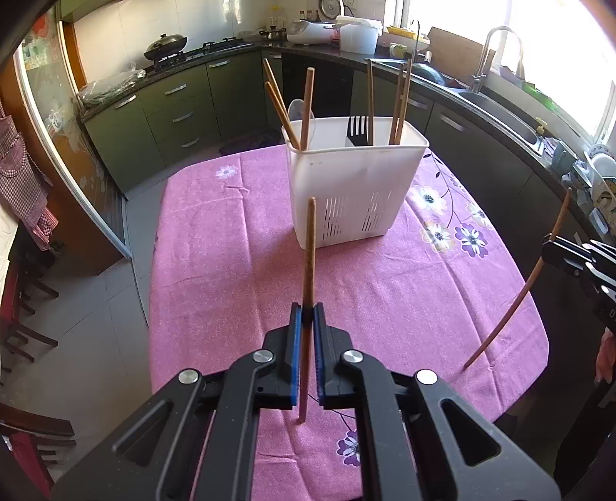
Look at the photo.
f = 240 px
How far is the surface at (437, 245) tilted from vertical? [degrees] Roughly 90°.
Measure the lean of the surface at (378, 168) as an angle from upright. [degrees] Roughly 2°.
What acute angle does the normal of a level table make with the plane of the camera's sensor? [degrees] Roughly 57°.
